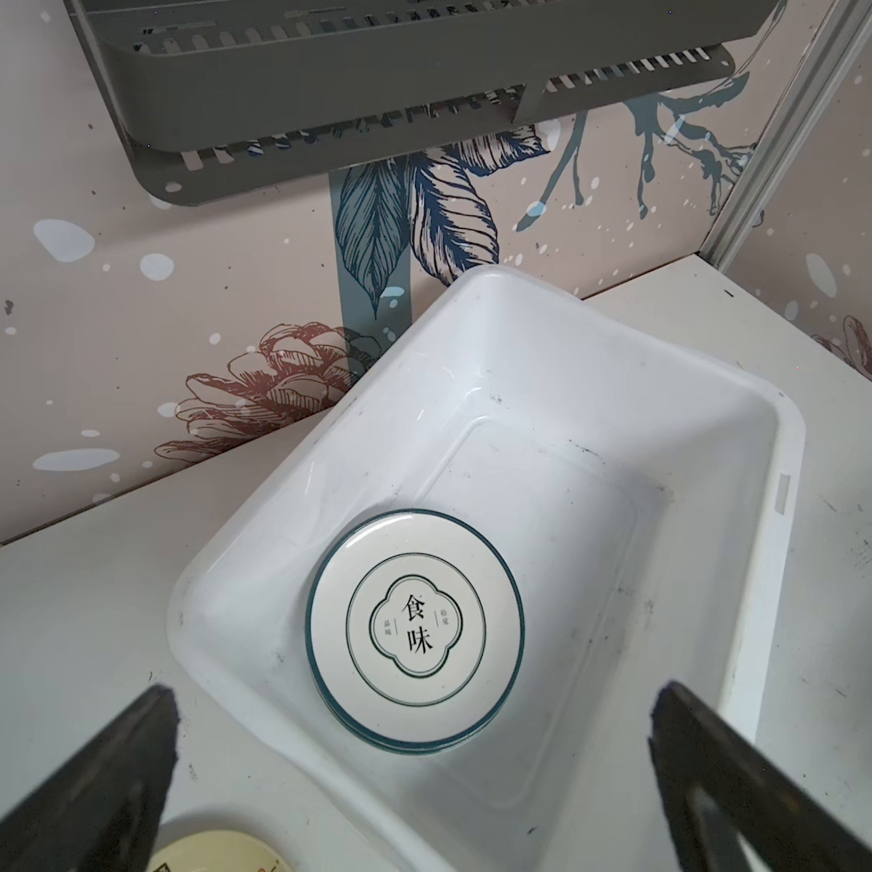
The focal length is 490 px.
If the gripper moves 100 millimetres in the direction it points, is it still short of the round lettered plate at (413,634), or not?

Yes

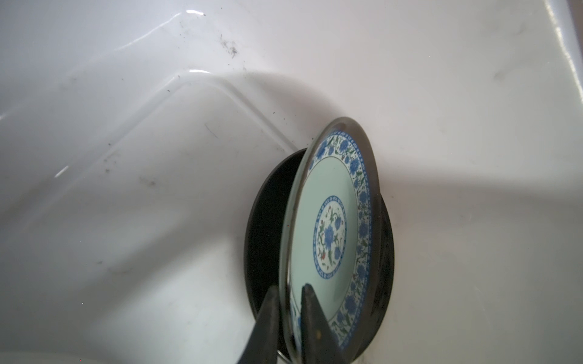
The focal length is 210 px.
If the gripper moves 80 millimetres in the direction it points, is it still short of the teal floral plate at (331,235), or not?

No

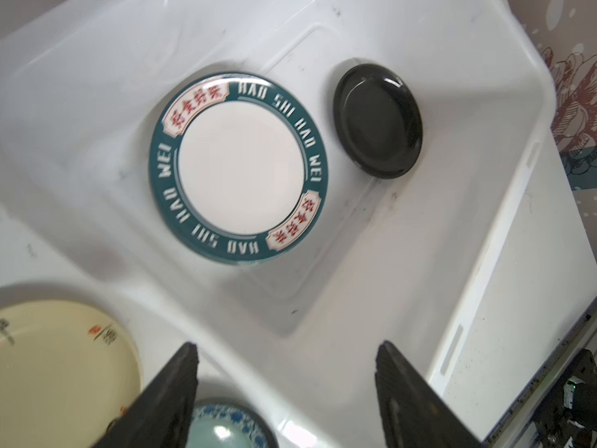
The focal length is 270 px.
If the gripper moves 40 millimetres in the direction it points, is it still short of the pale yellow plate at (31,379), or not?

Yes

